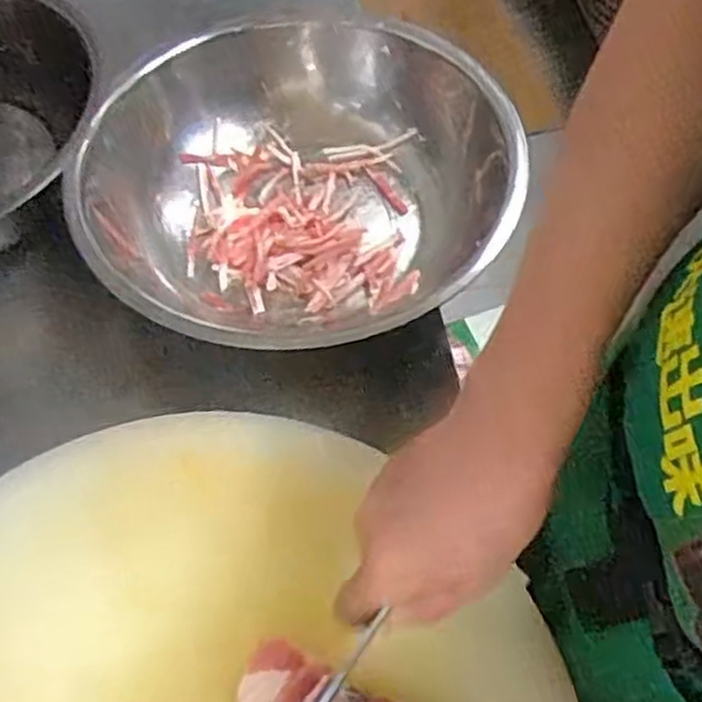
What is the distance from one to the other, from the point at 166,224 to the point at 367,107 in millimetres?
222

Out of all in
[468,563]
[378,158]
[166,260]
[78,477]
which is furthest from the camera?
[378,158]

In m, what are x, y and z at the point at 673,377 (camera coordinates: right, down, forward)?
(0.130, 0.011, 0.324)

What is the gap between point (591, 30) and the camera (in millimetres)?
2320

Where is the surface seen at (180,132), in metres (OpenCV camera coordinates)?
(-0.165, -0.211, 0.761)

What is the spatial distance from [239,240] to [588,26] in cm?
198.5

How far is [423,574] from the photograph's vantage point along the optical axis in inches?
14.88

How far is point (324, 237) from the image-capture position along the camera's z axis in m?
0.713

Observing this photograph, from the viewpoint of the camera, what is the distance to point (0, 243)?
2.291 ft

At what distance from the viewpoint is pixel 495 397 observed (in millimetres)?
374

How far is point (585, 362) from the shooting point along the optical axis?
14.46 inches

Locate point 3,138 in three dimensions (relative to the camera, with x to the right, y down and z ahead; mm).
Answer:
(-380, -232, 859)

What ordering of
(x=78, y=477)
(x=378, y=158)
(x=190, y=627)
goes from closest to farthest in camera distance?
(x=190, y=627)
(x=78, y=477)
(x=378, y=158)

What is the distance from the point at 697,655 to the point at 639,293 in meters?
0.154

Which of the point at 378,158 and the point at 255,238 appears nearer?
the point at 255,238

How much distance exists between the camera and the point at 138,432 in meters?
0.568

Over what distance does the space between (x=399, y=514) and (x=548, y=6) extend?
2.184m

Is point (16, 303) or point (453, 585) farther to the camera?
point (16, 303)

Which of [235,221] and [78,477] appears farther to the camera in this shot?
[235,221]

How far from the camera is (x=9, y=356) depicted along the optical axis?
26.75 inches

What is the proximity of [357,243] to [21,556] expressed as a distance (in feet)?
1.226

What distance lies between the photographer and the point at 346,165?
0.788 m

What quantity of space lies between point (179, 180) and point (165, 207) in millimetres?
43
